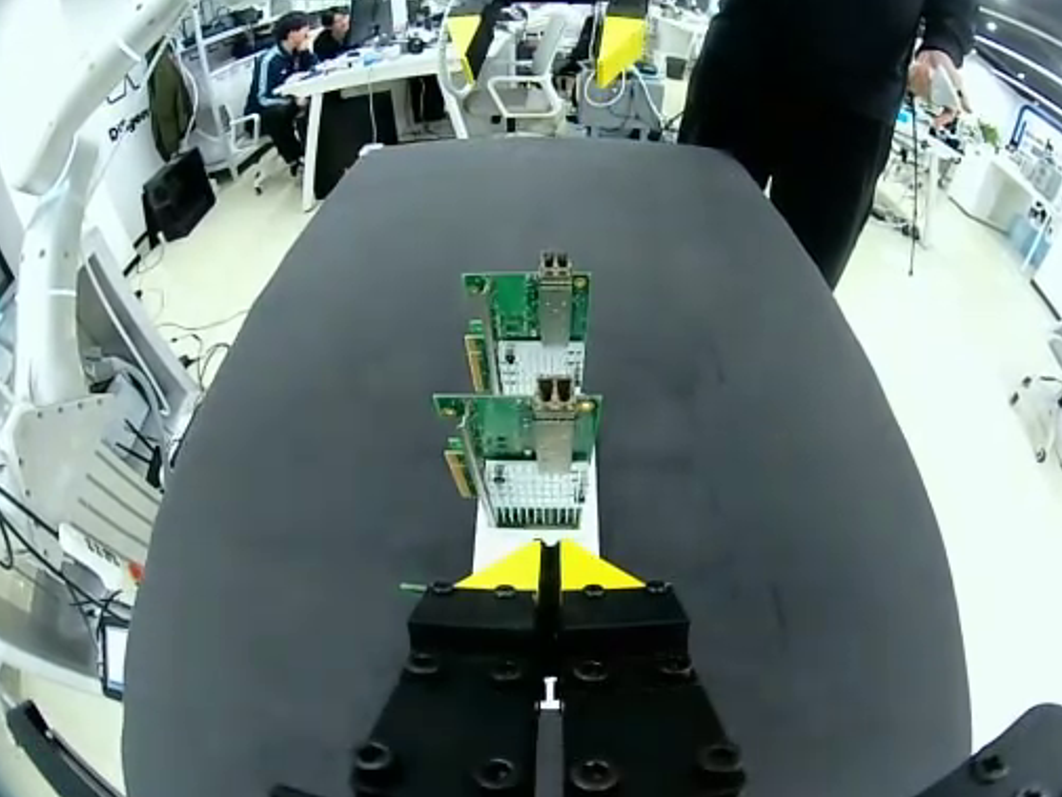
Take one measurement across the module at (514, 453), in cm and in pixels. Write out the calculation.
Physical span ≈ 6.8 cm
Endpoints: (446, 453), (594, 453)
Span in the image = 594 − 446 = 148 px
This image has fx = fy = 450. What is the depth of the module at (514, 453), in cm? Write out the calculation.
Distance from the camera = focal length × physical span ÷ span in the image = 450 × 6.8 ÷ 148 = 20.7 cm
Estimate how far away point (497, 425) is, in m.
0.183
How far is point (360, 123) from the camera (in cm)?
199.8
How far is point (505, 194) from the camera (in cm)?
55.4
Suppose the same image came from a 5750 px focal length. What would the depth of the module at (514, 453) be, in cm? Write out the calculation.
Distance from the camera = focal length × physical span ÷ span in the image = 5750 × 6.8 ÷ 148 = 264.2 cm
